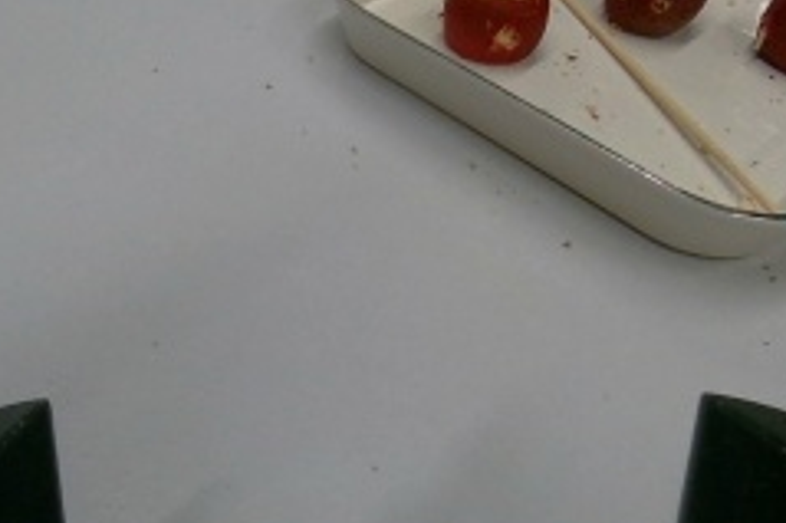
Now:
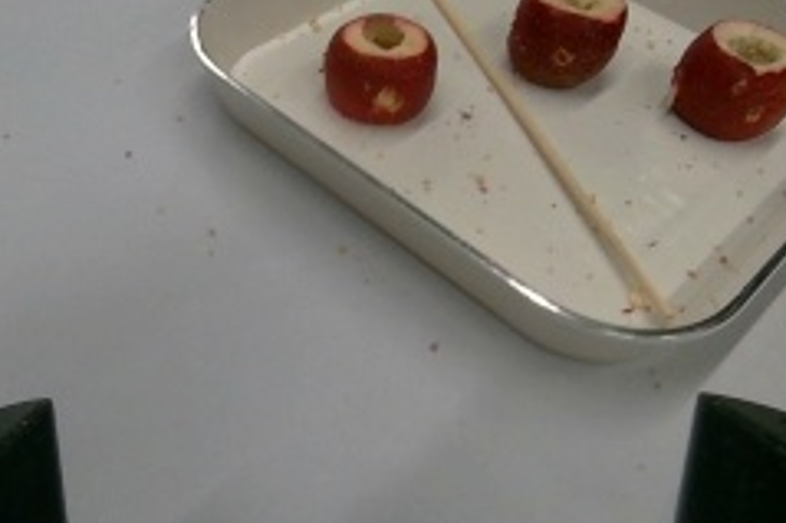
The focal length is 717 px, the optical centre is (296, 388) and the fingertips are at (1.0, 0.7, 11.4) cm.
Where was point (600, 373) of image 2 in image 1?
[718, 269]
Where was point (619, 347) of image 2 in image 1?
[742, 233]
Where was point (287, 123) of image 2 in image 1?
[421, 47]
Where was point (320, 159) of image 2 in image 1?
[451, 78]
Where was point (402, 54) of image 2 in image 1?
out of view
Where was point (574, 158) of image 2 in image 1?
[674, 92]
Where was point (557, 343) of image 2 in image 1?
[680, 241]
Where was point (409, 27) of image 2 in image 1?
out of view
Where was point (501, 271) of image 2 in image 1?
[635, 166]
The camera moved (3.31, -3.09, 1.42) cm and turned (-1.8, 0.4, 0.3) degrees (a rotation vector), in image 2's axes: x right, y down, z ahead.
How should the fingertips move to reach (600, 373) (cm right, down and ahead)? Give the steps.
Match in image 1: (718, 269)
Lens distortion: small
Corrected for the turn = (718, 269) rotated by (1.8, -0.4, -0.3) degrees = (713, 244)
Disparity in y = 244 - 373 = -129 px
Pixels from centre = 244 - 388 = -144 px
Depth = (focal length × move down - pixels from centre × move ahead) / disparity = (717 × (-3.09) - (-144) × 1.42) / (-129) = (-2215.53 - (-204.48)) / (-129) = -2011.05 / (-129) = 15.6 cm
Right of the camera = (x - centre x) × depth / focal length = (600 - 296) × 15.6 / 717 = 6.6 cm
Down from the camera = (y - centre y) × depth / focal length = (373 - 388) × 15.6 / 717 = -0.3 cm
From the fingertips = (right, down, depth) - fingertips = (6.6, -0.3, 15.6) - (1.0, 0.7, 11.4) = (5.6, -1.0, 4.2) cm
Is that point where the fingertips would close? no
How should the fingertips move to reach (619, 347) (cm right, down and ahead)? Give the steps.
Match in image 1: (742, 233)
Lens distortion: small
Corrected for the turn = (742, 233) rotated by (1.8, -0.4, -0.3) degrees = (737, 208)
Disparity in y = 208 - 347 = -139 px
Pixels from centre = 208 - 388 = -180 px
Depth = (focal length × move down - pixels from centre × move ahead) / disparity = (717 × (-3.09) - (-180) × 1.42) / (-139) = (-2215.53 - (-255.6)) / (-139) = -1959.93 / (-139) = 14.1 cm
Right of the camera = (x - centre x) × depth / focal length = (619 - 296) × 14.1 / 717 = 6.4 cm
Down from the camera = (y - centre y) × depth / focal length = (347 - 388) × 14.1 / 717 = -0.8 cm
From the fingertips = (right, down, depth) - fingertips = (6.4, -0.8, 14.1) - (1.0, 0.7, 11.4) = (5.4, -1.5, 2.7) cm
Is that point where the fingertips would close? no
